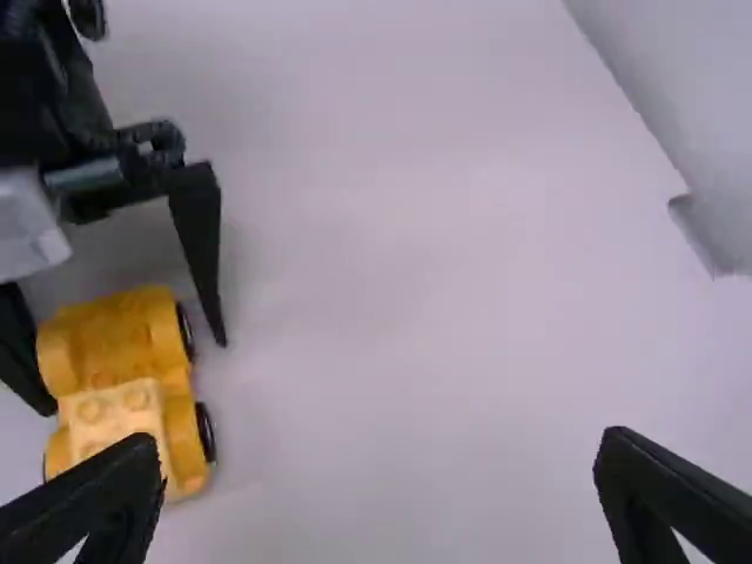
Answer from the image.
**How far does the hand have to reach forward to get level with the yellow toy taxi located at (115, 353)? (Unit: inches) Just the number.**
3.7

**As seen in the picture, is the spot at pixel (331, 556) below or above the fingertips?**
Below

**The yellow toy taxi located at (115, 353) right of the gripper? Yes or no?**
No

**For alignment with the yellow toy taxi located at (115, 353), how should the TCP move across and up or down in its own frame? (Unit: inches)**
4.5 to the left, 1.5 down

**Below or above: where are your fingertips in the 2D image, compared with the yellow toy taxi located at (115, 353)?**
Below

